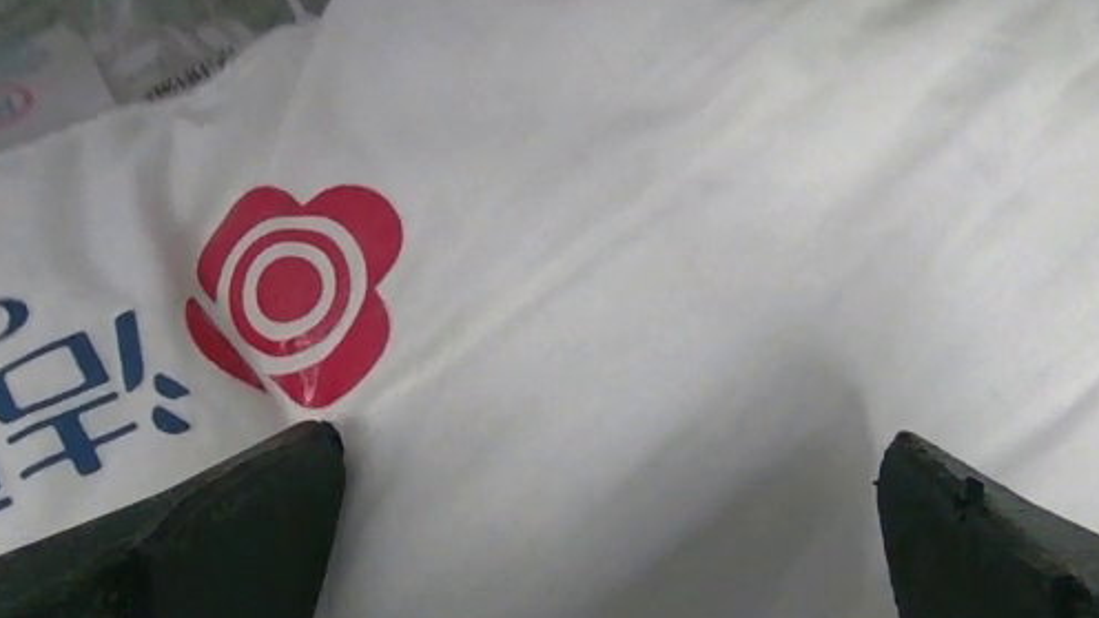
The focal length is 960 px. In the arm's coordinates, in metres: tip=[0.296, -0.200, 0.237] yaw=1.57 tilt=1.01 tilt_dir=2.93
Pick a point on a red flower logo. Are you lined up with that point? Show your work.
Red flower logo: pixel (295, 293)
Going straight down, the gripper lands at: (605, 443)
Offset right in the picture ≈ -0.047 m
Offset up in the picture ≈ 0.023 m
Picture right, in the arm's axes = (cos(yaw), sin(yaw)) = (cos(1.57), sin(1.57)) = (0.001, 1.000)
Picture up, in the arm's axes = (-sin(yaw), cos(yaw)) = (-1.000, 0.001)
Move = offset right · picture right + offset up · picture up = -0.047 · (0.001, 1.000) + 0.023 · (-1.000, 0.001) = (-0.023, -0.047) m
Goal = tip + move = (0.296, -0.200) + (-0.023, -0.047) = (0.273, -0.247) m
Distance to move = √((-0.023)² + (-0.047)²) = 0.052 m
Lined up (within 0.02 m)? 0.052 ≥ 0.02, so no
